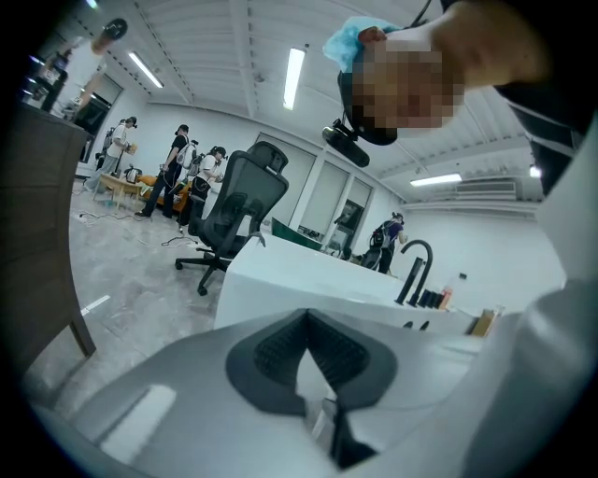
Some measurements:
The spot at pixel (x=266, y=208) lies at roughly 105.6 centimetres from the camera.
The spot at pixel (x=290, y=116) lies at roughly 242.0 centimetres from the camera.
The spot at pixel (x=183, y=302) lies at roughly 67.6 centimetres from the camera.
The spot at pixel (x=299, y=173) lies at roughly 323.2 centimetres from the camera.
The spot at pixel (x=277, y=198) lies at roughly 105.2 centimetres from the camera.
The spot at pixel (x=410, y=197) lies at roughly 353.4 centimetres from the camera.
